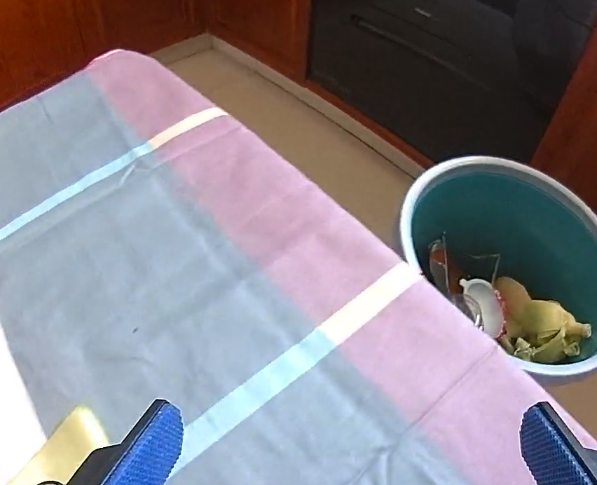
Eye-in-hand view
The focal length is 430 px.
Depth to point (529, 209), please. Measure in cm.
41.4 centimetres

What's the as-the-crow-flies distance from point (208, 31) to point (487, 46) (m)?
0.999 metres

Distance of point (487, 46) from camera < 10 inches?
nope

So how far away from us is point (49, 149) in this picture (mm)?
324 millimetres

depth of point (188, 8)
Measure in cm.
120.9 centimetres

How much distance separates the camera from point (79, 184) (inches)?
11.6 inches

